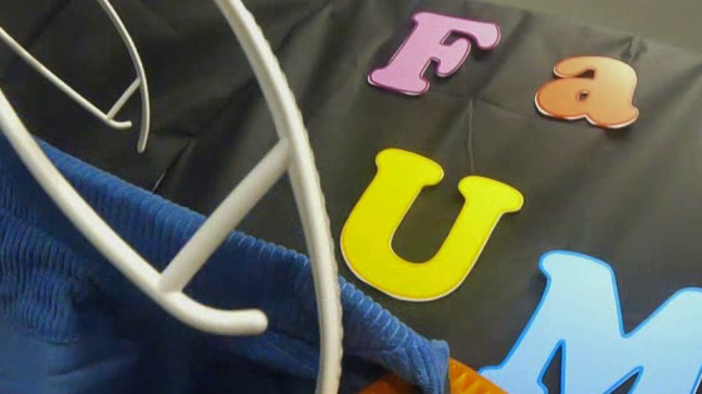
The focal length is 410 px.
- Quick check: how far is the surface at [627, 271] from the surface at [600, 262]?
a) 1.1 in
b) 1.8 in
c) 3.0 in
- b)
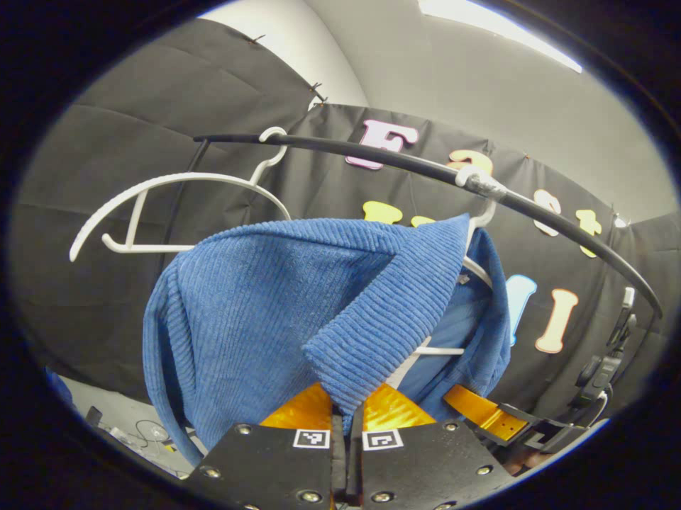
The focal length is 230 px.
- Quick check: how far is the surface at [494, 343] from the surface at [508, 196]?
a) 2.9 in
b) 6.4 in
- b)
